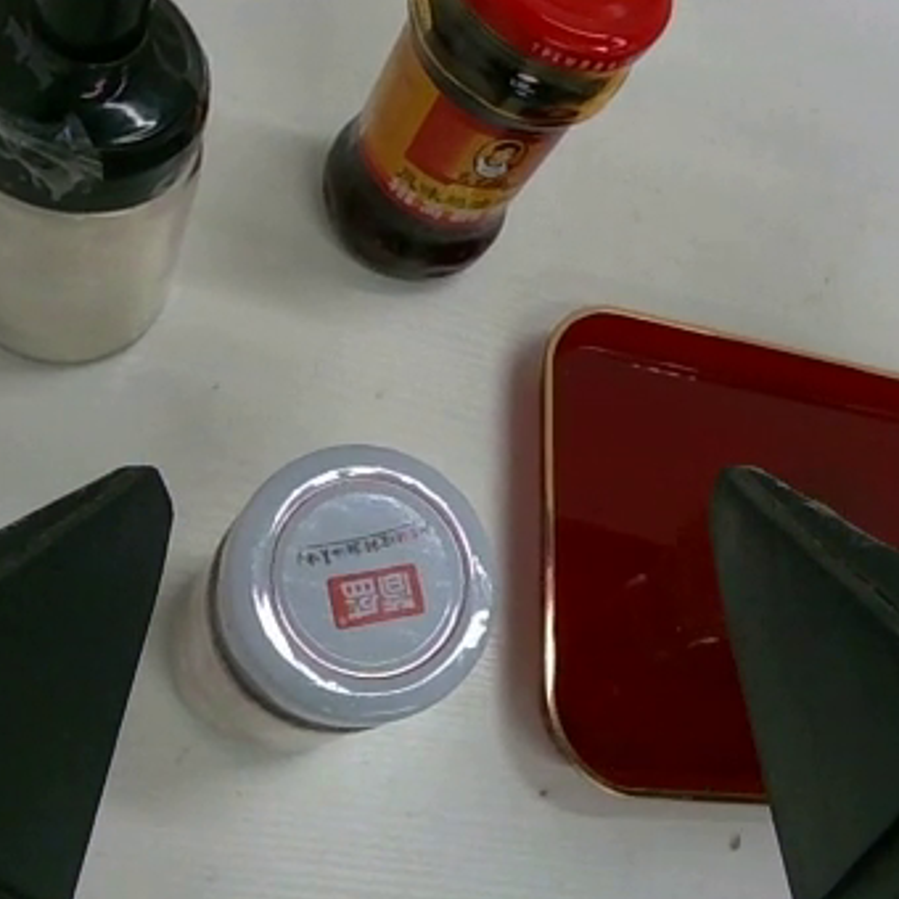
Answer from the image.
[INFO] the red-lidded dark jar @ (x=487, y=75) forward offset from the fingertips along the gripper's axis: 15.3 centimetres
[INFO] the black-capped white bottle forward offset from the fingertips along the gripper's axis: 10.0 centimetres
[INFO] the tray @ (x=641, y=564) forward offset from the fingertips along the gripper's axis: 9.7 centimetres
[INFO] the silver-lidded jar @ (x=350, y=588) forward offset from the fingertips along the gripper's axis: 2.4 centimetres
[INFO] L/R of the black-capped white bottle w.r.t. gripper: left
[INFO] the tray L/R of the jaws: right
